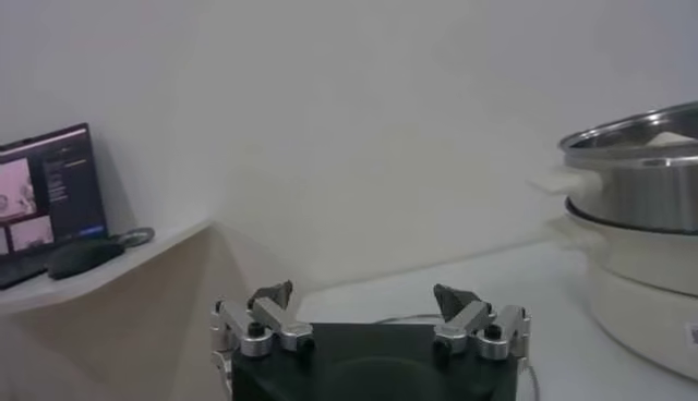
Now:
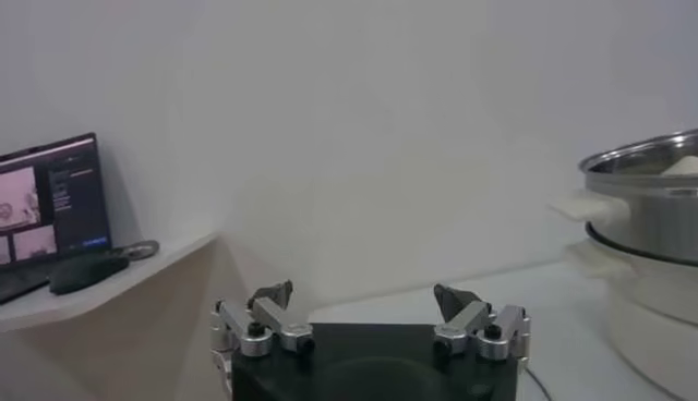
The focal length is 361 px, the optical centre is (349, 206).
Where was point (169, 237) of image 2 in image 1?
[164, 224]
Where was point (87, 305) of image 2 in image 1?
[85, 288]
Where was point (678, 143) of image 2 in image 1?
[654, 120]
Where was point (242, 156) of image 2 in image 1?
[234, 143]
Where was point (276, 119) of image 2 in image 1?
[267, 106]
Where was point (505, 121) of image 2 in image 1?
[492, 104]
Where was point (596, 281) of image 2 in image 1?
[580, 258]
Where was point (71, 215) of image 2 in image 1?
[67, 205]
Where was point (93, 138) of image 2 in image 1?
[85, 129]
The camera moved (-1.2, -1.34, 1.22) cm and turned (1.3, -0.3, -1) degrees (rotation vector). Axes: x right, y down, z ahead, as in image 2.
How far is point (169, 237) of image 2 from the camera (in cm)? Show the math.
In image 1: (164, 224)
Lens distortion: small
With the camera's turn undone = (164, 224) rotated by (-1.3, 0.3, 1) degrees = (166, 229)
Disparity in y = 229 - 237 = -8 px, too small to triangulate
Estimated depth: about 75.4 cm
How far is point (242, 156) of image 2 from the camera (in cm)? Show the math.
In image 1: (234, 143)
Lens distortion: small
With the camera's turn undone = (234, 143) rotated by (-1.3, 0.3, 1) degrees = (238, 150)
Disparity in y = 150 - 156 = -6 px, too small to triangulate
Estimated depth: about 69.9 cm
